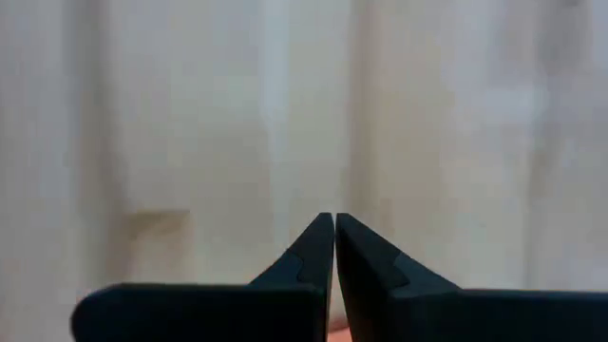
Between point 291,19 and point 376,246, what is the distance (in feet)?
0.360

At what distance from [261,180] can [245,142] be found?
1.8 cm

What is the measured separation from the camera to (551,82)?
0.175m

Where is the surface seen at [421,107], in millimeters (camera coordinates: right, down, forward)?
(58, -34, 156)

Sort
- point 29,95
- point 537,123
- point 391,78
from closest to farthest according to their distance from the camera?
point 29,95 < point 391,78 < point 537,123

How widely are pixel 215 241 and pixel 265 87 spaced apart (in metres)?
0.071

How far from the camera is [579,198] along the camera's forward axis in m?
0.184

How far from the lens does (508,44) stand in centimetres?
16.7

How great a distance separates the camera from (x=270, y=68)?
0.447 ft

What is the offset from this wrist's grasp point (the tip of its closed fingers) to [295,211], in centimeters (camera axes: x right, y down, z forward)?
(-1.5, -0.2, 3.3)

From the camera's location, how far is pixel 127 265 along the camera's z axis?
12.6 cm

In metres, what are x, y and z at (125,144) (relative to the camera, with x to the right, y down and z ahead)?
(-0.073, -0.012, 0.124)

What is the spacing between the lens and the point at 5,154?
0.114 m

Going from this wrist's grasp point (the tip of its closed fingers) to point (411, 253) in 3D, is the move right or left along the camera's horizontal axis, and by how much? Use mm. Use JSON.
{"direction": "right", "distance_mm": 44}

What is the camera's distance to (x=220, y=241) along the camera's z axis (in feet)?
0.442

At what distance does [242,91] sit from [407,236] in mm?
107

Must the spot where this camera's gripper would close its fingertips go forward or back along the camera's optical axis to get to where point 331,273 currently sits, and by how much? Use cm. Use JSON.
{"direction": "back", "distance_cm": 4.4}

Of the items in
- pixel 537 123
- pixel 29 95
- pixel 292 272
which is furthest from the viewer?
pixel 537 123

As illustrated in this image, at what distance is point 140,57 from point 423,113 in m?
0.132

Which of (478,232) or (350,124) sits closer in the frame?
(350,124)

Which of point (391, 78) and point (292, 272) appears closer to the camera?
point (292, 272)

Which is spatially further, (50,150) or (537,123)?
(537,123)

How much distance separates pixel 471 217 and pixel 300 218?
0.095 m

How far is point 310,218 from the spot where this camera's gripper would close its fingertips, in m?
0.035

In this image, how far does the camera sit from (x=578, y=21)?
0.178m

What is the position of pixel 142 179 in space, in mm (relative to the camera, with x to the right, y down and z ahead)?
(-68, 2, 126)

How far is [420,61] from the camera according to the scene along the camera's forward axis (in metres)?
0.154
